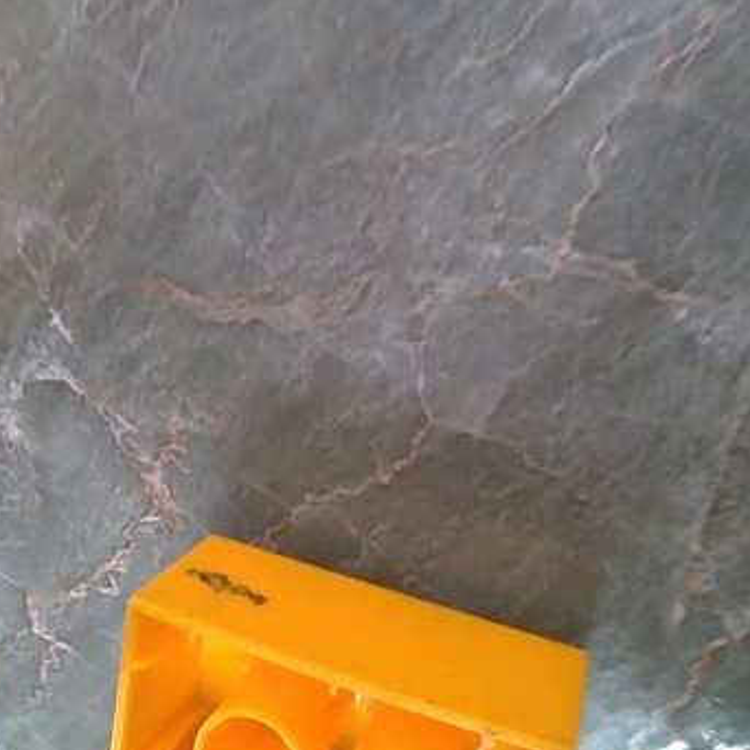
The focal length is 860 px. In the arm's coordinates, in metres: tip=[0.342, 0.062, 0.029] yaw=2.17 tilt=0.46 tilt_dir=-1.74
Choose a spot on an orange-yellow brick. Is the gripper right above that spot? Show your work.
Orange-yellow brick: at (347, 729)
Going straight down, the gripper lands at: (380, 659)
Error right in the image ~ -0.005 m
Error up in the image ~ -0.011 m
Image right, in the arm's axes = (cos(yaw), sin(yaw)) = (cos(2.17), sin(2.17)) = (-0.564, 0.826)
Image up, in the arm's axes = (-sin(yaw), cos(yaw)) = (-0.826, -0.564)
Move = error right * image right + error up * image up = -0.005 * (-0.564, 0.826) + (-0.011) * (-0.826, -0.564) = (0.012, 0.002) m
New position = tip + move = (0.342, 0.062) + (0.012, 0.002) = (0.354, 0.064) m
Distance to move = sqrt(0.012**2 + 0.002**2) = 0.012 m
Lined up (within 0.02 m)? 0.012 < 0.02, so yes
